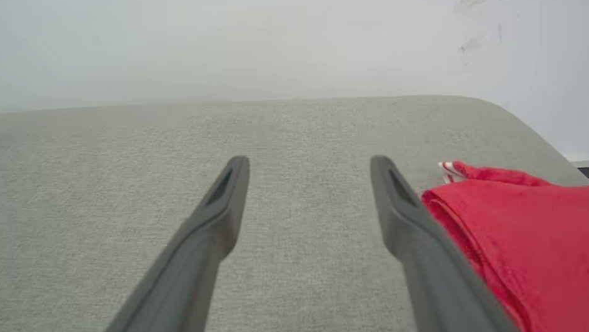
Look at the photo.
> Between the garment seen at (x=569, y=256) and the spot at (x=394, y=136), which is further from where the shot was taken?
The spot at (x=394, y=136) is deeper.
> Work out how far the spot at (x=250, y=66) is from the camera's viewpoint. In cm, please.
It's roughly 59.7 cm from the lens.
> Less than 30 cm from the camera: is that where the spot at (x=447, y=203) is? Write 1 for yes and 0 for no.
1
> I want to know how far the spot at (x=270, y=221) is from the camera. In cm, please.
26.4 cm from the camera.
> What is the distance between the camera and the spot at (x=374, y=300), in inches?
Somewhere near 8.3 in.
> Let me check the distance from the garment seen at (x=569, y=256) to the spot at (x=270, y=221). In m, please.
Somewhere around 0.218 m.
